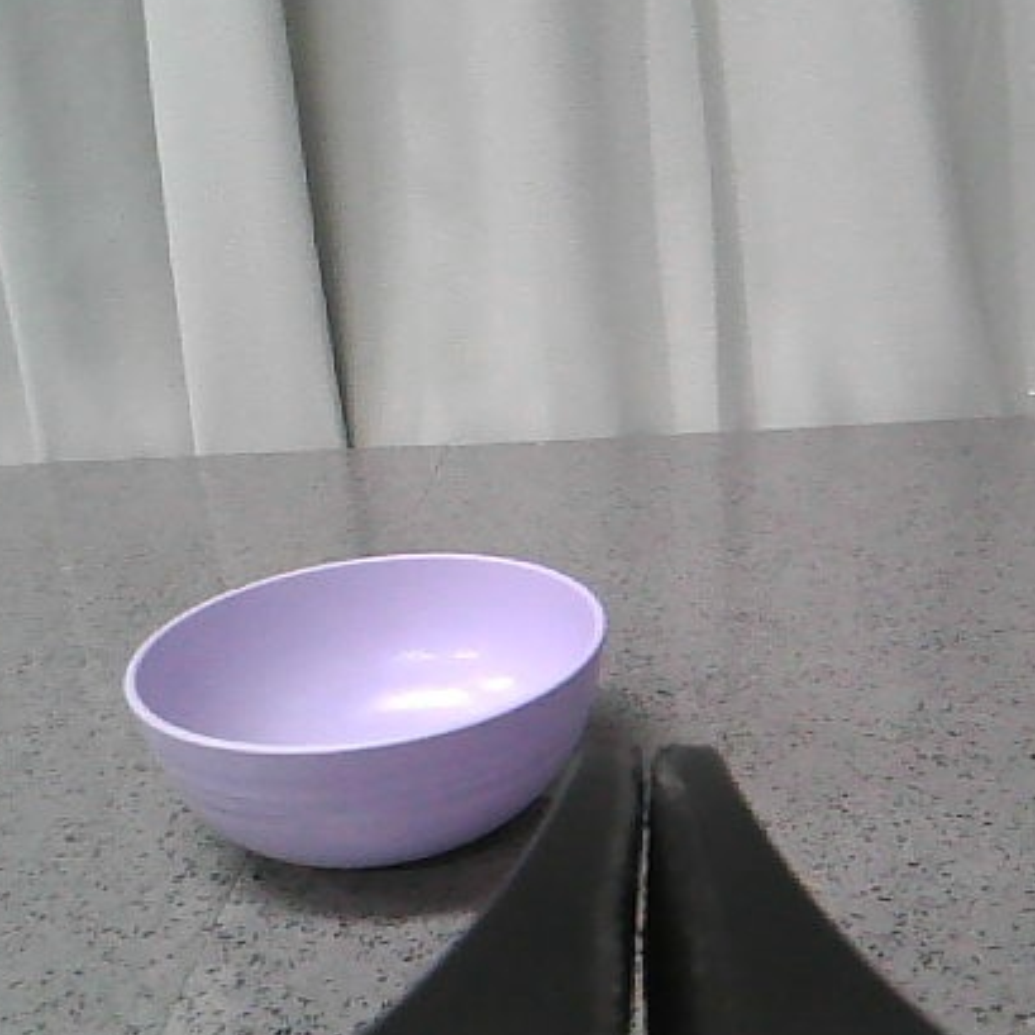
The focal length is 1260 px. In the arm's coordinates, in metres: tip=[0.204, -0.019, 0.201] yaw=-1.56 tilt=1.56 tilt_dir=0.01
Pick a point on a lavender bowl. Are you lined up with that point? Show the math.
Lavender bowl: at (360, 712)
Spot straight below the gripper: below the picture
Offset right in the picture ≈ -0.091 m
Offset up in the picture ≈ 0.256 m
Picture right, in the arm's axes = (cos(yaw), sin(yaw)) = (cos(-1.56), sin(-1.56)) = (0.011, -1.000)
Picture up, in the arm's axes = (-sin(yaw), cos(yaw)) = (1.000, 0.011)
Move = offset right * picture right + offset up * picture up = -0.091 * (0.011, -1.000) + 0.256 * (1.000, 0.011) = (0.255, 0.094) m
New position = tip + move = (0.204, -0.019) + (0.255, 0.094) = (0.459, 0.075) m
Distance to move = sqrt(0.255^2 + 0.094^2) = 0.272 m
Lined up (within 0.02 m)? 0.272 >= 0.02, so no
